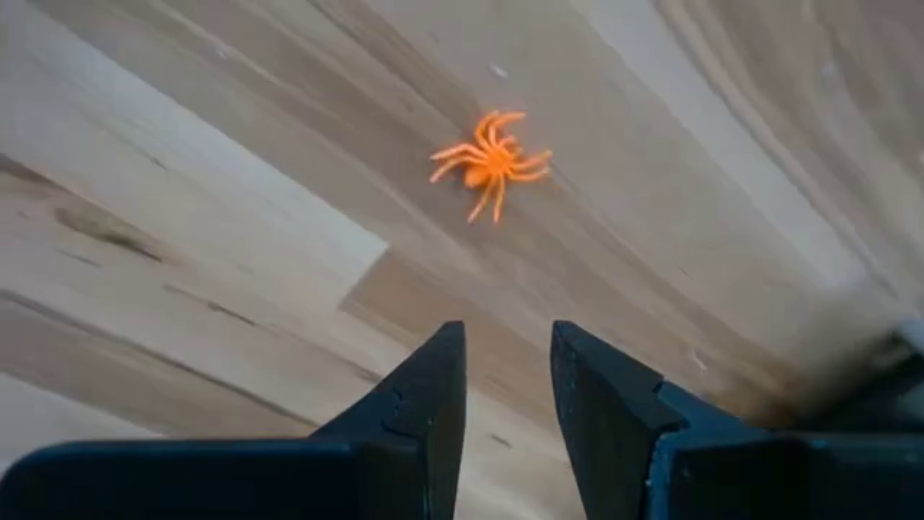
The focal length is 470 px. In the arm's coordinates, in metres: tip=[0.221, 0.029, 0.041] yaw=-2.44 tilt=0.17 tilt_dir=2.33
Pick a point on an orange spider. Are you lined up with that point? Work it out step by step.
Orange spider: pixel (493, 159)
Going straight down, the gripper lands at: (501, 234)
Error right in the image ~ -0.004 m
Error up in the image ~ 0.025 m
Image right, in the arm's axes = (cos(yaw), sin(yaw)) = (cos(-2.44), sin(-2.44)) = (-0.764, -0.645)
Image up, in the arm's axes = (-sin(yaw), cos(yaw)) = (0.645, -0.764)
Move = error right * image right + error up * image up = -0.004 * (-0.764, -0.645) + 0.025 * (0.645, -0.764) = (0.019, -0.017) m
Goal = tip + move = (0.221, 0.029) + (0.019, -0.017) = (0.240, 0.012) m
Length of the move = sqrt(0.019**2 + (-0.017)**2) = 0.025 m
Lined up (within 0.02 m)? 0.025 >= 0.02, so no
